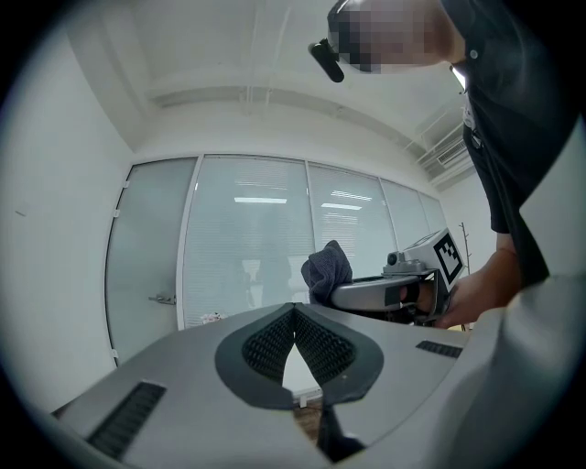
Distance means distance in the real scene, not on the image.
Q: distance between pixel (198, 126) and pixel (382, 141)? Round it. Reply in plain English. -> 273 cm
What's the camera depth reading for pixel (197, 158)? Round it. Reply in plain English. -> It's 109 cm away.
What's the 3D distance pixel (217, 232) to pixel (384, 187)? Round it. Reply in plain English. -> Close to 194 cm.
Estimate how far from the lens pixel (384, 187) is. Round it. Reply in plain English. -> Roughly 154 cm.
Which is nearer to the camera, would you say: pixel (198, 126) or pixel (217, 232)? Reply in plain English. -> Pixel (217, 232), I think.
What distance separates pixel (256, 186) from the camera? Round it. Reply in plain English. -> Maybe 117 cm.
Determine whether pixel (223, 267) or pixel (382, 141) is closer to the camera. Reply in plain English. -> It's pixel (223, 267).
